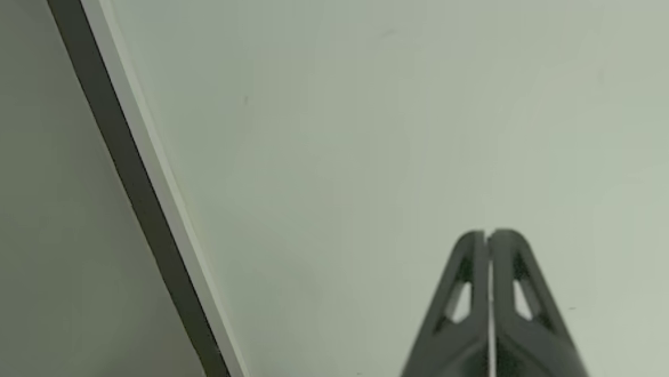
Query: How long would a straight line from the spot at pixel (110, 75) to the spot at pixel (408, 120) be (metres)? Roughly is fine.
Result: Best guess: 0.35 metres.
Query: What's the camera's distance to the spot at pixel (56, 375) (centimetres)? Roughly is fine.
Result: 71 centimetres or so.
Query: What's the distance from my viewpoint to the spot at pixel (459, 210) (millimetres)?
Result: It's 715 millimetres away.
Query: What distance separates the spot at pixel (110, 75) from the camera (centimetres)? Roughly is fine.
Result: The spot at pixel (110, 75) sits about 74 centimetres away.
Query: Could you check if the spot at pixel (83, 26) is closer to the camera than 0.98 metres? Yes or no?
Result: Yes.
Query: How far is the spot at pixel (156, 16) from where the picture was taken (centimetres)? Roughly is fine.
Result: The camera is 69 centimetres from the spot at pixel (156, 16).
